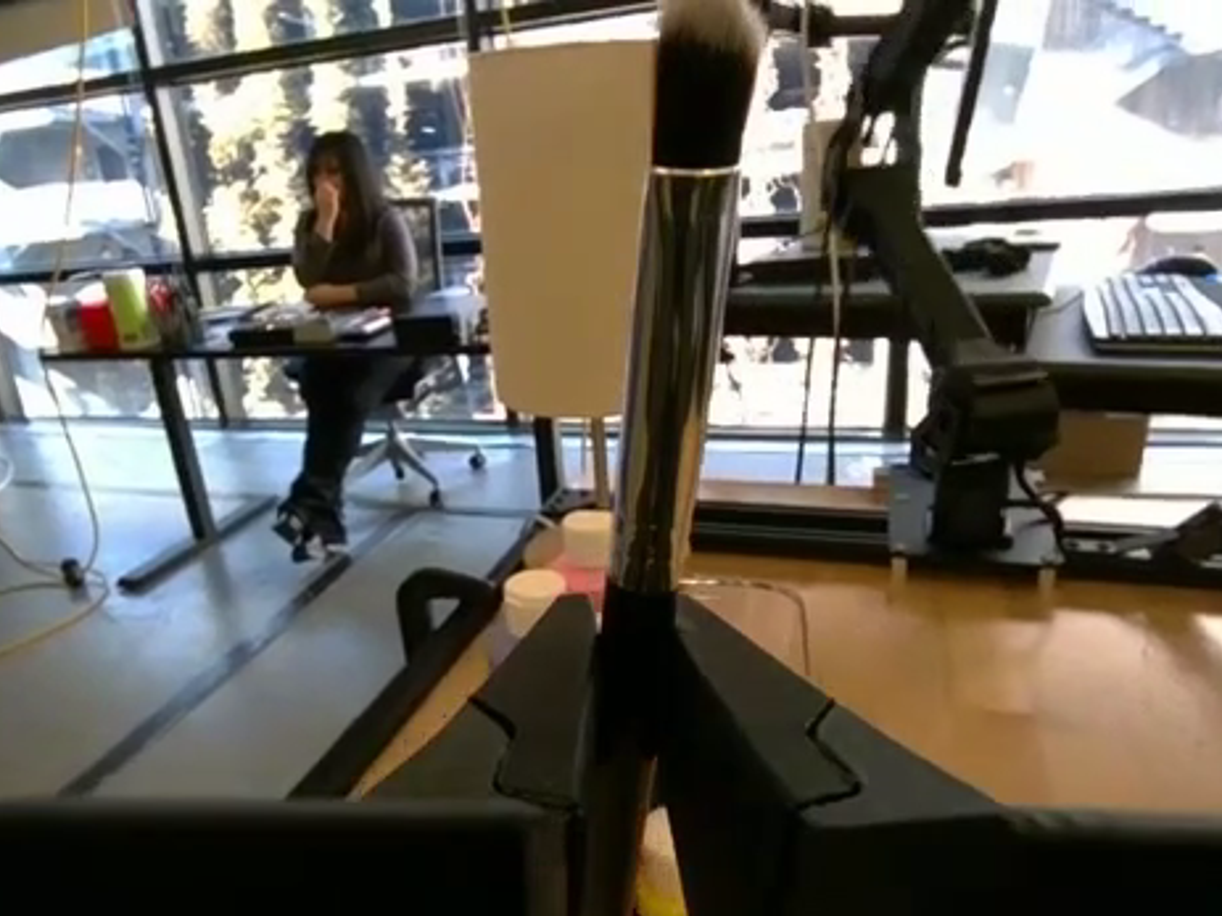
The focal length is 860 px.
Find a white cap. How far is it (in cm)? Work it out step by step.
Position in the image: (526, 595)
Edges: (504, 618), (551, 571)
Apparent size = sqrt((551 - 504)^2 + (618 - 571)^2) = 66 px
True size: about 3.0 cm
Depth = focal length * true size / apparent size = 860 * 3.0 / 66 = 39.1 cm
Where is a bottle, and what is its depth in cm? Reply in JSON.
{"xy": [587, 529], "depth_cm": 43.7}
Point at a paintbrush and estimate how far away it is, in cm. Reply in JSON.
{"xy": [708, 51], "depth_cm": 6.8}
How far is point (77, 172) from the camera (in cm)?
393.7
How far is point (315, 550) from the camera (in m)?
2.818
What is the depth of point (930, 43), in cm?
67.9
